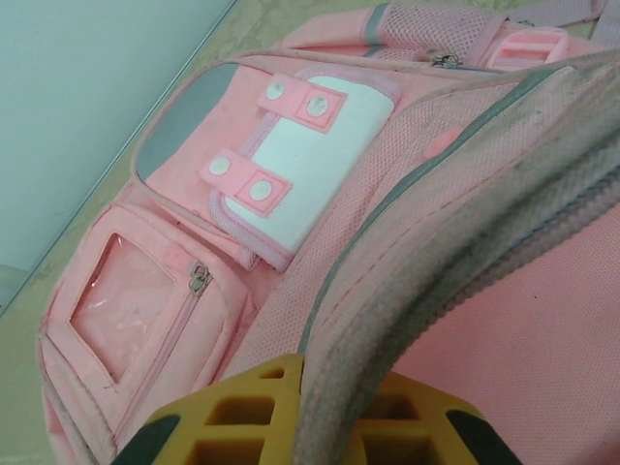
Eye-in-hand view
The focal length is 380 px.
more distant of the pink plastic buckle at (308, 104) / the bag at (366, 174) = pink plastic buckle
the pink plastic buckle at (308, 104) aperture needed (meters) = 0.024
